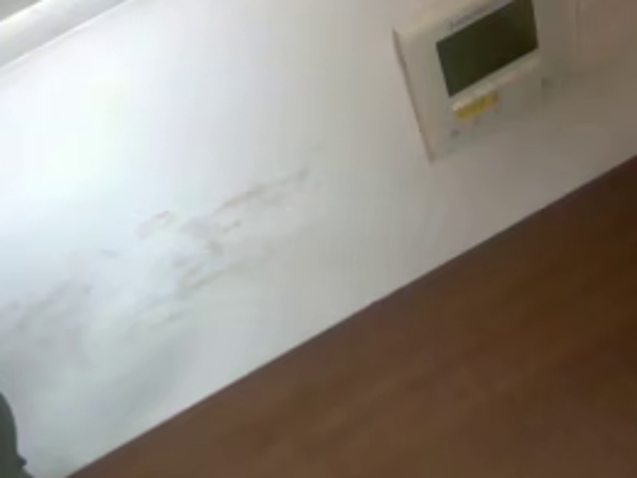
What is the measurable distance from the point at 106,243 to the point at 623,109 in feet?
1.50

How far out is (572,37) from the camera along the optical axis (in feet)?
2.04

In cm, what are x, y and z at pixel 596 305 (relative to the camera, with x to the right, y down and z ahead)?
(24.3, 5.7, 66.9)

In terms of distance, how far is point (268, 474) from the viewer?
0.67 meters

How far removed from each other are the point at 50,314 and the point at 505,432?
0.36m

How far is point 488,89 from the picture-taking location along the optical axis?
62.2 centimetres

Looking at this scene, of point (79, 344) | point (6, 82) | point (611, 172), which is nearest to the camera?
point (6, 82)

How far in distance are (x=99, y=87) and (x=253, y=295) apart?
0.23 metres

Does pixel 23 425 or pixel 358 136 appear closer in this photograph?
pixel 358 136

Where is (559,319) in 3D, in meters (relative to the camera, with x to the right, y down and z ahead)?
(0.211, 0.070, 0.672)

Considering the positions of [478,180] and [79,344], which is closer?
[79,344]

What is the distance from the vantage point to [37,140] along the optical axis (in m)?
0.51

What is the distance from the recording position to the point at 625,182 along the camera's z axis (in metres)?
0.74

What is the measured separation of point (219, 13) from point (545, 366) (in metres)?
0.38

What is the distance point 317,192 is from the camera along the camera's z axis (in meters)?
0.63

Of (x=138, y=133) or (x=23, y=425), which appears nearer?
(x=138, y=133)

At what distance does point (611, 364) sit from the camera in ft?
2.07

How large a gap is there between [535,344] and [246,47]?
0.34 metres

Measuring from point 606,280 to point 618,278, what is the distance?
0.036 ft

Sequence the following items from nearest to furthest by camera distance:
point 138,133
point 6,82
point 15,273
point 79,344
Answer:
1. point 6,82
2. point 138,133
3. point 15,273
4. point 79,344

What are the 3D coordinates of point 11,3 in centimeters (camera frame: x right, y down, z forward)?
(-16.4, -12.6, 45.6)

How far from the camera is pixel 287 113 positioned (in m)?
0.57

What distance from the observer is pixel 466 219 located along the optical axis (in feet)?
2.36
